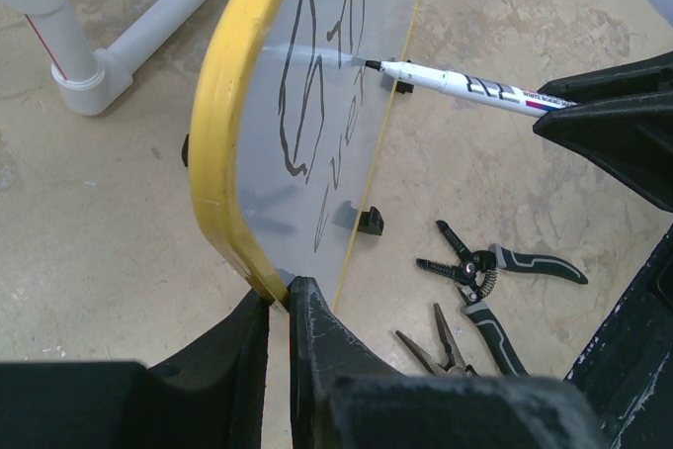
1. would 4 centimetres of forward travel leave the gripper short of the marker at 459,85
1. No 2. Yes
2
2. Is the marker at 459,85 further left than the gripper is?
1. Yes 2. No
2
